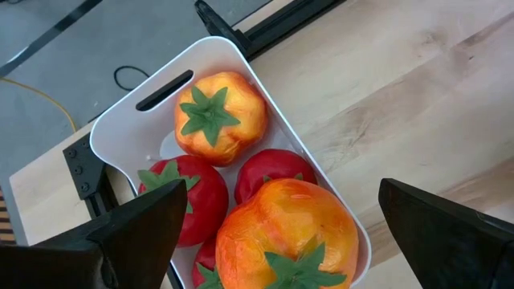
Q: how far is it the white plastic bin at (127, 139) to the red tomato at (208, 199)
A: 4 in
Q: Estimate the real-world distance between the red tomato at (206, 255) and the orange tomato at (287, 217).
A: 4 in
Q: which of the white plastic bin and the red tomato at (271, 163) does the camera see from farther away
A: the white plastic bin
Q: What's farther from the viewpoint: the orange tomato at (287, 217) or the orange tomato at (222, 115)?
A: the orange tomato at (222, 115)
